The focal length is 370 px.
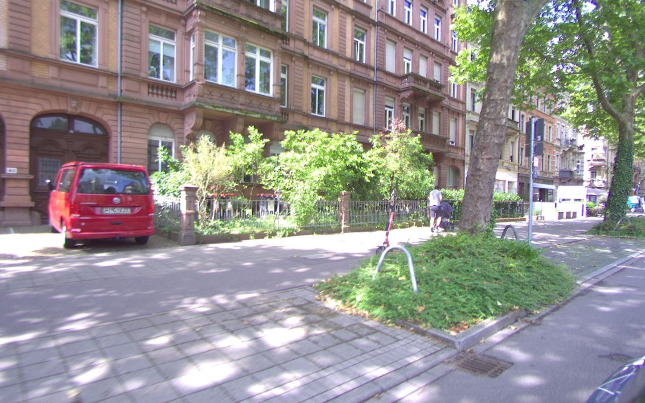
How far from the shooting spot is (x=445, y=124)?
2952 centimetres

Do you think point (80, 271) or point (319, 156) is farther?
point (319, 156)

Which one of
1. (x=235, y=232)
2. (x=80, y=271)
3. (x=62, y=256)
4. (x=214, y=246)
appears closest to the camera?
(x=80, y=271)

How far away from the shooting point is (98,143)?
13980 mm

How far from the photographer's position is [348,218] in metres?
13.6

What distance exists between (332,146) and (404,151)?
10.9ft

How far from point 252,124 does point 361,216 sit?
264 inches

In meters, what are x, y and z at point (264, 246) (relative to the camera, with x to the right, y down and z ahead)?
(-1.47, 1.11, 9.47)

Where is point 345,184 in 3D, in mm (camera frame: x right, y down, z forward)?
(977, -696, 16054)

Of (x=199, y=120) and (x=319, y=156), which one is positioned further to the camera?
(x=319, y=156)

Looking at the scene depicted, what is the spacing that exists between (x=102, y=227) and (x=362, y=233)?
26.1ft

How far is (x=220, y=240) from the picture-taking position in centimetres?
1014

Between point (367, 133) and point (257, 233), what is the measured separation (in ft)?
46.9

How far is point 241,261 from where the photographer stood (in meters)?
7.54

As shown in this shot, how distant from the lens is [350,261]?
25.9 ft

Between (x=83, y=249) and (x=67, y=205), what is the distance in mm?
982

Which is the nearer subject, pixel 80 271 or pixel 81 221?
pixel 80 271

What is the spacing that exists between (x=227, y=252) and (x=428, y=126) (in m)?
22.9

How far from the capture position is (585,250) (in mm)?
11363

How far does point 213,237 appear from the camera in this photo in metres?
10.1

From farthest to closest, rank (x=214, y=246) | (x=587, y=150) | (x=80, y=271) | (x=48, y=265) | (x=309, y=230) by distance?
(x=587, y=150), (x=309, y=230), (x=214, y=246), (x=48, y=265), (x=80, y=271)

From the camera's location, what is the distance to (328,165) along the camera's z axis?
12.9 metres

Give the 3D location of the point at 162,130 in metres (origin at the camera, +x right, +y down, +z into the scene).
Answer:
(-6.52, -2.79, 15.01)
